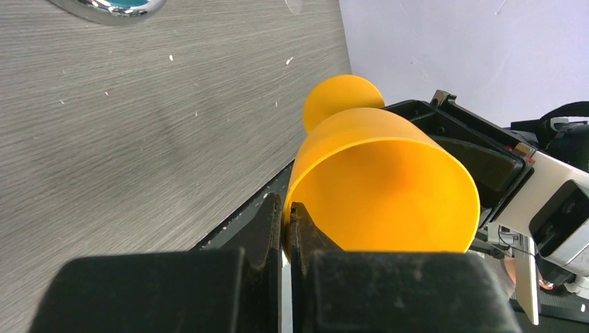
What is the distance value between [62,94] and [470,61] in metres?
0.739

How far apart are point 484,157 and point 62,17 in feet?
1.063

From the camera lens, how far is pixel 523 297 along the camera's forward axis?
891 millimetres

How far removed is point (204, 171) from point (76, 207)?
0.432 feet

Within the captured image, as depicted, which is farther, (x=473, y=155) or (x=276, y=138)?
(x=276, y=138)

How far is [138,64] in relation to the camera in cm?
27.8

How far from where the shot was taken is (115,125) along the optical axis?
0.259 meters

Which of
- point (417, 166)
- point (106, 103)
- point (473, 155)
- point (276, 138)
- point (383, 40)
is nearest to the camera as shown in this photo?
point (417, 166)

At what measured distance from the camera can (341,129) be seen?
137 millimetres

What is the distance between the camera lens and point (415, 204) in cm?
16.1

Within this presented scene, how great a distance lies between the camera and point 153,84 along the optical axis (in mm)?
290

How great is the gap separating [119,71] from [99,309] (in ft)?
0.941

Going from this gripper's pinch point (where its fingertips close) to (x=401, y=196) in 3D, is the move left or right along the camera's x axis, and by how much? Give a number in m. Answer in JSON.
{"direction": "right", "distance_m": 0.063}

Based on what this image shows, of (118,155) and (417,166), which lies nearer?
(417,166)

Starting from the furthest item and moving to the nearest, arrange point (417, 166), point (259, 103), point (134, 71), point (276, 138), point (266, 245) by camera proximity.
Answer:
point (276, 138), point (259, 103), point (134, 71), point (417, 166), point (266, 245)

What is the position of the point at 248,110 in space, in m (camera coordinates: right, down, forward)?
(-0.063, -0.077, 0.409)

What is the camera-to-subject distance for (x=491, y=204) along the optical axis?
21.1 centimetres

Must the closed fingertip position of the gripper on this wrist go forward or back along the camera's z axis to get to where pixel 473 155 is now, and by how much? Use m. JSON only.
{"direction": "forward", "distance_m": 0.054}

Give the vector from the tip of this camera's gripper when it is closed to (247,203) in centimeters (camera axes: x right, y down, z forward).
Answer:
(-6.0, 3.0, 25.4)

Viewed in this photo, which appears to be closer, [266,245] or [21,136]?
[266,245]

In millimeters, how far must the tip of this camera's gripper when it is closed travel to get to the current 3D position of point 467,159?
137

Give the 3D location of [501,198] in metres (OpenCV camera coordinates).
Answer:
(0.143, 0.022, 0.205)

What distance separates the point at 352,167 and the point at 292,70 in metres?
0.368

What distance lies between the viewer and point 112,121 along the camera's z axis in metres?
0.256

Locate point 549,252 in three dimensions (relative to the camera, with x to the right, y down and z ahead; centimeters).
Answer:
(15.3, 5.1, 17.8)

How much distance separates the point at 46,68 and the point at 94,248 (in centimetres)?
14.2

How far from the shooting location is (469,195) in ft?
0.418
